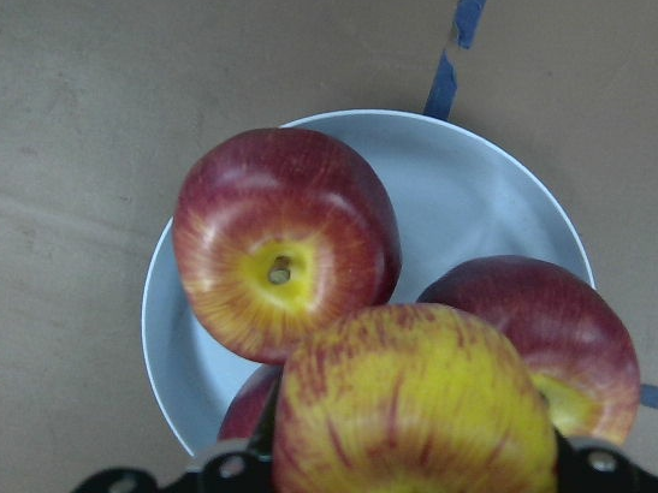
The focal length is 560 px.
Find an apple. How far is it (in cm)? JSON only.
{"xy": [412, 409], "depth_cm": 10.3}
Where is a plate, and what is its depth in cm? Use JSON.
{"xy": [508, 192], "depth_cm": 21.9}
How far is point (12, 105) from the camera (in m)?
0.230
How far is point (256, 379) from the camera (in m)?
0.194
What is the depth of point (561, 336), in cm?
15.9
